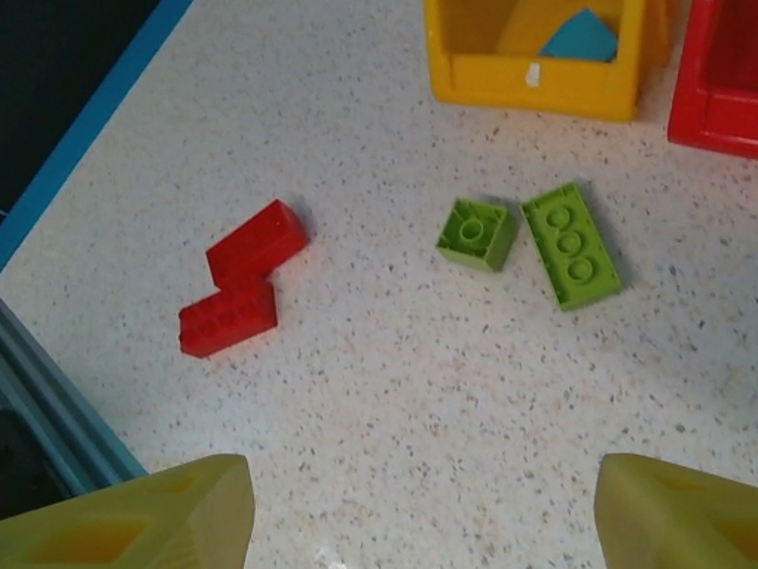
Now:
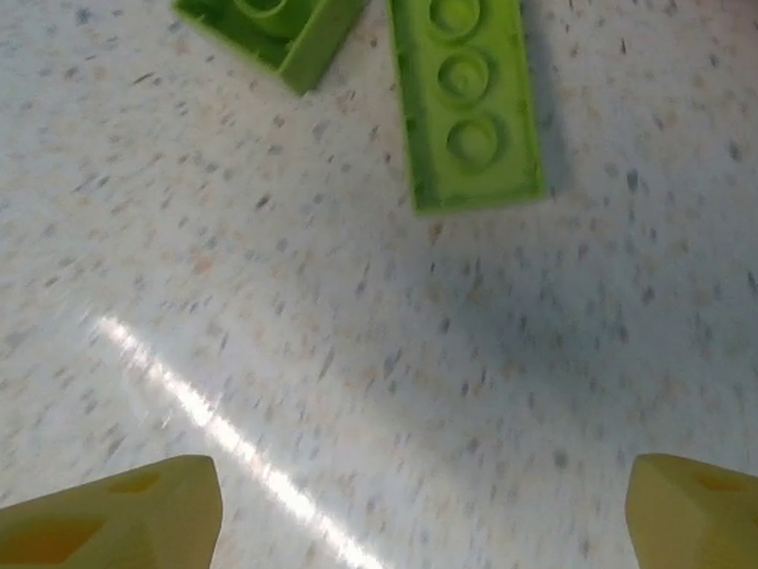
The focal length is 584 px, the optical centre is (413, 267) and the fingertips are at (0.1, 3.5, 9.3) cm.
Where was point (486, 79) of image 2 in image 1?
[580, 242]
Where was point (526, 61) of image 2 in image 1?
[597, 230]
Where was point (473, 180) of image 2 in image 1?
[585, 287]
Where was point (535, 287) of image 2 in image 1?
[636, 336]
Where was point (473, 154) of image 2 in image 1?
[581, 275]
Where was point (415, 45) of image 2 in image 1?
[543, 236]
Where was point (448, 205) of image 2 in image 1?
[577, 303]
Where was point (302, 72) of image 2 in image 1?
[494, 260]
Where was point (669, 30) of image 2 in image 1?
[668, 198]
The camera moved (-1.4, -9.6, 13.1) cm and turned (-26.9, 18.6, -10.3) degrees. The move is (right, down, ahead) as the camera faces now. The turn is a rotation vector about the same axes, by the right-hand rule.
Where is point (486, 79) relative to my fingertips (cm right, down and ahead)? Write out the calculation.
Match in image 1: (580, 242)
Lens distortion: small
Corrected for the turn = (580, 242) rotated by (26.9, -18.6, 10.3) degrees = (421, -37)
Disparity in y = -37 - 79 = -116 px
Pixels from centre = -37 - 267 = -304 px
Depth = (focal length × move down - pixels from centre × move ahead) / disparity = (584 × (-9.6) - (-304) × 13.1) / (-116) = (-5606.4 - (-3982.4)) / (-116) = -1624 / (-116) = 14.0 cm
Right of the camera = (x - centre x) × depth / focal length = (486 - 413) × 14.0 / 584 = 1.8 cm
Down from the camera = (y - centre y) × depth / focal length = (79 - 267) × 14.0 / 584 = -4.5 cm
From the fingertips = (right, down, depth) - fingertips = (1.8, -4.5, 14.0) - (0.1, 3.5, 9.3) = (1.7, -8.0, 4.7) cm
Between the fingers? no
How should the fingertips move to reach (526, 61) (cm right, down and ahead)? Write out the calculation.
Match in image 1: (597, 230)
Lens distortion: small
Corrected for the turn = (597, 230) rotated by (26.9, -18.6, 10.3) degrees = (441, -46)
Disparity in y = -46 - 61 = -107 px
Pixels from centre = -46 - 267 = -313 px
Depth = (focal length × move down - pixels from centre × move ahead) / disparity = (584 × (-9.6) - (-313) × 13.1) / (-107) = (-5606.4 - (-4100.3)) / (-107) = -1506.1 / (-107) = 14.1 cm
Right of the camera = (x - centre x) × depth / focal length = (526 - 413) × 14.1 / 584 = 2.7 cm
Down from the camera = (y - centre y) × depth / focal length = (61 - 267) × 14.1 / 584 = -5.0 cm
From the fingertips = (right, down, depth) - fingertips = (2.7, -5.0, 14.1) - (0.1, 3.5, 9.3) = (2.6, -8.5, 4.8) cm
Between the fingers? no
